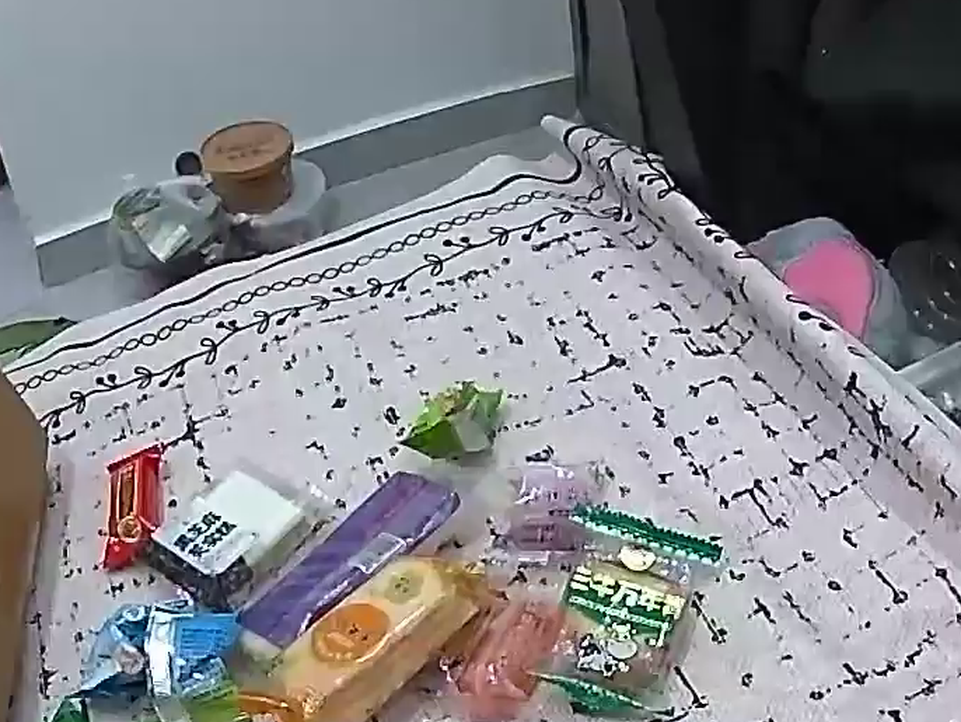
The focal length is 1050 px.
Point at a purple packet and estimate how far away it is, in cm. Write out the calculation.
Pixel: (401, 511)
Edges: (246, 644), (438, 483)
Size in the image = √((438 − 246)² + (644 − 483)²) = 251 px
Physical size ≈ 10.8 cm
Distance from the camera = focal length × physical size ÷ size in the image = 1050 × 10.8 ÷ 251 = 45.2 cm
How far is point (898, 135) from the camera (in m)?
0.409
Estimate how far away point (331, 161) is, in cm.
157.5
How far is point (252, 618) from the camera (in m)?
0.438
